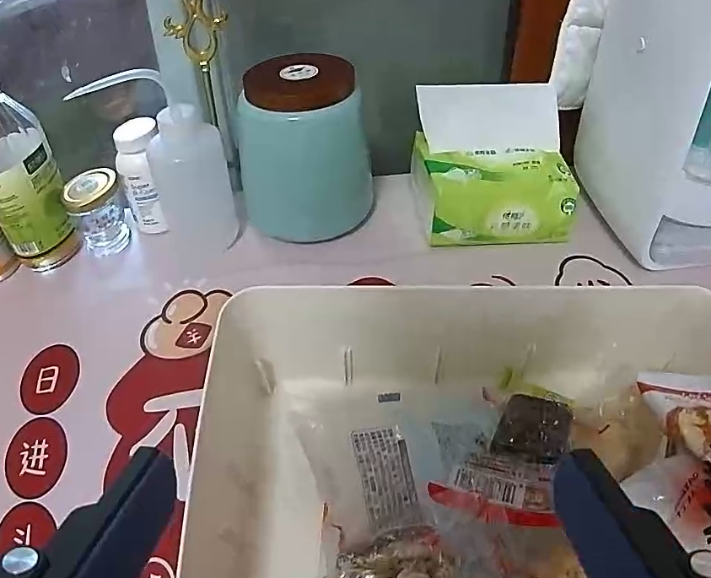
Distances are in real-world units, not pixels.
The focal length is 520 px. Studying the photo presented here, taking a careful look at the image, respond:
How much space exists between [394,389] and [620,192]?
0.26m

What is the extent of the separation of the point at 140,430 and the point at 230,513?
109mm

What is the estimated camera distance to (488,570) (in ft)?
0.64

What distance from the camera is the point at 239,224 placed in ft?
1.44

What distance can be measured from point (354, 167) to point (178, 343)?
0.19 meters

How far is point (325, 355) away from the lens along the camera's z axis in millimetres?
316

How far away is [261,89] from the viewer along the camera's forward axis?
358 millimetres

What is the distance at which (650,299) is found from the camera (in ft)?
0.92

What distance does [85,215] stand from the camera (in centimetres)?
39.3

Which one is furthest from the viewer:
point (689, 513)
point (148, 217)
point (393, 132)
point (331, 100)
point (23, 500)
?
point (393, 132)

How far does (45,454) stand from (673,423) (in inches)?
15.13

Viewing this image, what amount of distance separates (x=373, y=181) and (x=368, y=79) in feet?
0.35

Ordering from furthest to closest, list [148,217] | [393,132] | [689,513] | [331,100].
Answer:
[393,132]
[148,217]
[331,100]
[689,513]

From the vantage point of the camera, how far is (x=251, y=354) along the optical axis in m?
0.30

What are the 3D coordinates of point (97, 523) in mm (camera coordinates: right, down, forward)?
(-46, 41, 77)

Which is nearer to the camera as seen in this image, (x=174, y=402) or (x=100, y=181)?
(x=174, y=402)

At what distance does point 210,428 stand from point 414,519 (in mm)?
104

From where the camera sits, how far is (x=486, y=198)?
1.275ft

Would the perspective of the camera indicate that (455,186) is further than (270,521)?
Yes

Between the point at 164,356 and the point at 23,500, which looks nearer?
the point at 23,500

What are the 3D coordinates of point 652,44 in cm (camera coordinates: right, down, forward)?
(21.6, -18.2, 30.5)

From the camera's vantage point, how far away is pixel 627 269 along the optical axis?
40.8cm

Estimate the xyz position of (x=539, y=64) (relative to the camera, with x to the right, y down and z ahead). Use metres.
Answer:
(0.176, -0.218, 0.445)
